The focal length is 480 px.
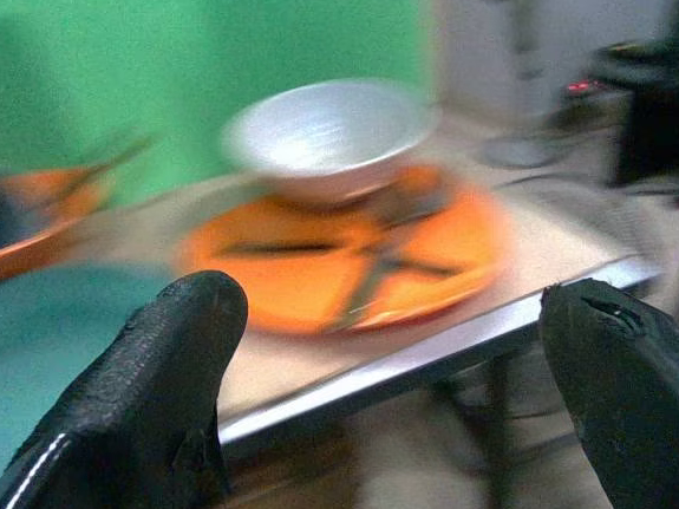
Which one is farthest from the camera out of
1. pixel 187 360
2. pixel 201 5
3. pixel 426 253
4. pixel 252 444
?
pixel 201 5

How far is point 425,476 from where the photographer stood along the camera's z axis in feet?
2.940

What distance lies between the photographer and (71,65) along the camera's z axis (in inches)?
16.49

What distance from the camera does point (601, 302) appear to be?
0.079 metres

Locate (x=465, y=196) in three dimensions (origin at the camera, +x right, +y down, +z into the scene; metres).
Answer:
(0.099, -0.045, 0.372)

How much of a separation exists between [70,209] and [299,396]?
1.034ft

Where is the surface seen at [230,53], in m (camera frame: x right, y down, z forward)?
(-0.101, -0.186, 0.451)

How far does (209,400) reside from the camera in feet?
0.270

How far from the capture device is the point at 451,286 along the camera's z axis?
289 millimetres

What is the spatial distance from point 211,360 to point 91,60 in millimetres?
431

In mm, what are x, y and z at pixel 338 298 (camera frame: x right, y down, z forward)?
(0, 27, 299)

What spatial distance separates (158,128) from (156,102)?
2.3 centimetres

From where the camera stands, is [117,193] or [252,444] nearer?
[252,444]

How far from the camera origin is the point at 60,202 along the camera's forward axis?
0.437m

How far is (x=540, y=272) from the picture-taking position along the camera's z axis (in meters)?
0.302

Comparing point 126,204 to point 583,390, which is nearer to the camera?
point 583,390

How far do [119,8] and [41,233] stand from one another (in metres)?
0.201

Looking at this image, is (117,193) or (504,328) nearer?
(504,328)

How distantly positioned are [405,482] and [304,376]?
744mm

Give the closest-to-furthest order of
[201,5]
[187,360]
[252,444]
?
[187,360]
[252,444]
[201,5]

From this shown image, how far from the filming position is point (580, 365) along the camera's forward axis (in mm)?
82

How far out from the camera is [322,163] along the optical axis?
42.1cm
